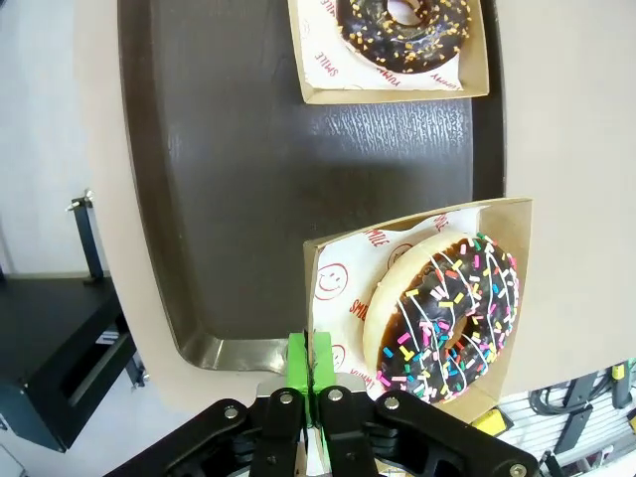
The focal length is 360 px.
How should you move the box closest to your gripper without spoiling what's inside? Grip the cardboard wall gently and keep the box level so the donut doesn't slide out or smear its icing.
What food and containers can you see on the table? Two donuts, two cardboard boxes with paper liners, and a dark tray.
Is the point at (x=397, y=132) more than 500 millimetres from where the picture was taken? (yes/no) No.
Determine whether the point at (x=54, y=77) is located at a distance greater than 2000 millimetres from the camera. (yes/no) No.
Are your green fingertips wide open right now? No, your green fingertips are close together at the edge of a cardboard box.
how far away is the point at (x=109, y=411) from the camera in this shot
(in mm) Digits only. 1511
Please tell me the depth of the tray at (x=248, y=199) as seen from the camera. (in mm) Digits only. 286
